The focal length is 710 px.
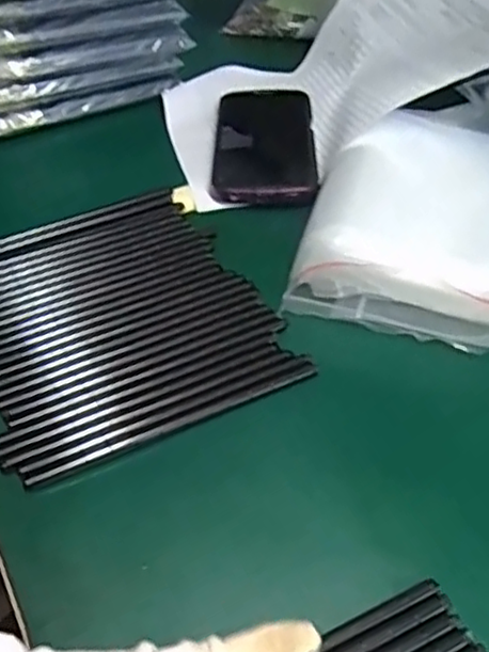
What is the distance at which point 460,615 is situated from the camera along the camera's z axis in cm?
31.1

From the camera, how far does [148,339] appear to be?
1.383ft

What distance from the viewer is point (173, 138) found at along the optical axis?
0.591 metres

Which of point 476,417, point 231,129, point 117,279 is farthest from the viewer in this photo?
point 231,129

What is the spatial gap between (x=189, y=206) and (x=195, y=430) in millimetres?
210

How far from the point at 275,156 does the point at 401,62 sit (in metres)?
0.429

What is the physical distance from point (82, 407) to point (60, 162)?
36.2 centimetres

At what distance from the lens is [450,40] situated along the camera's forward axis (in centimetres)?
59.4

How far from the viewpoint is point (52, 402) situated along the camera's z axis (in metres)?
0.385

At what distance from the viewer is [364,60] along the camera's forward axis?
25.35 inches

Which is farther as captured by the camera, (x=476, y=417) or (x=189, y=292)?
(x=189, y=292)

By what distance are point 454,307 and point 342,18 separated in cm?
35.8

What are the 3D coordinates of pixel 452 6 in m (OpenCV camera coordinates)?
(0.166, -0.258, 0.595)

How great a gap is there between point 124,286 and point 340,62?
13.41 inches

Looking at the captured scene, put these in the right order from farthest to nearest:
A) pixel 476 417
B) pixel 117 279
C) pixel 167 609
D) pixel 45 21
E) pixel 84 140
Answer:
pixel 84 140 → pixel 45 21 → pixel 117 279 → pixel 476 417 → pixel 167 609

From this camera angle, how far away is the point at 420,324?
0.441 m

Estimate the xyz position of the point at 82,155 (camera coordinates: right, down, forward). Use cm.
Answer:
(-15.5, -16.3, 66.7)

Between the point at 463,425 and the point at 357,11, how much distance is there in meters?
0.419

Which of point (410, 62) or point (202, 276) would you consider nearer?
point (202, 276)

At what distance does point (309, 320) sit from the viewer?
440mm

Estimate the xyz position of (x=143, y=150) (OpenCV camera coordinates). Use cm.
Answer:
(-10.0, -17.2, 69.2)

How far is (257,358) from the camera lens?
41.7cm
